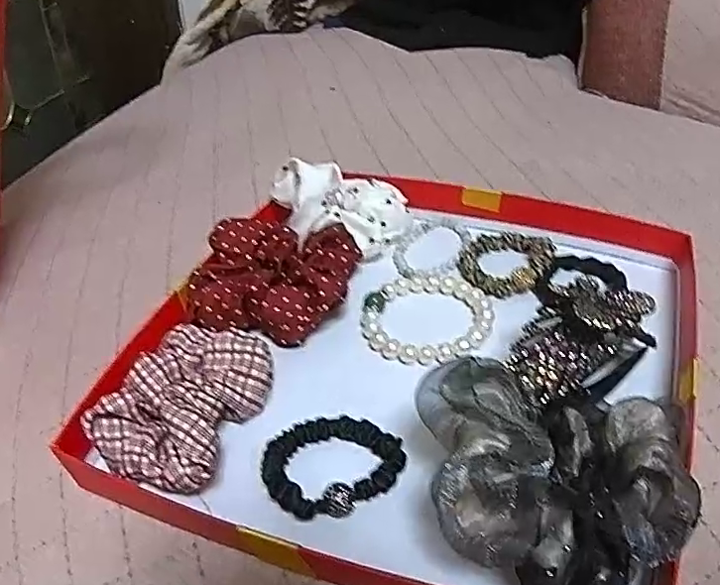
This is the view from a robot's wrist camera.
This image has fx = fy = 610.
For my depth test, please say which of the point at [259, 303] and the checked scrunchie is the farther object. Answer in a sentence. My answer is the point at [259, 303].
Looking at this photo, what's the depth of the point at [352, 402]? Round it. Tell me briefly. About 0.28 m from the camera.
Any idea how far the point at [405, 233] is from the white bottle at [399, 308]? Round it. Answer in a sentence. I can't see the white bottle here.
Give a pixel on a grey scrunchie, and its distance along the optical axis in m. [562, 496], 0.18 m
